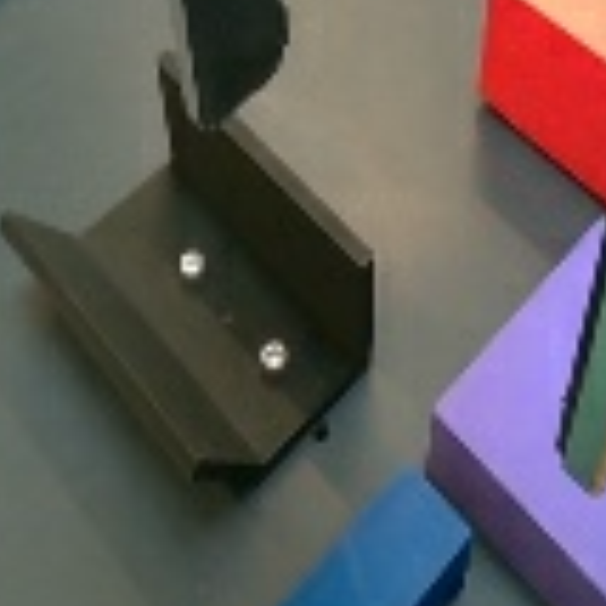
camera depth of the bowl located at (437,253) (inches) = Bowl not visible.
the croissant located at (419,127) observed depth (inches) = No croissant visible.
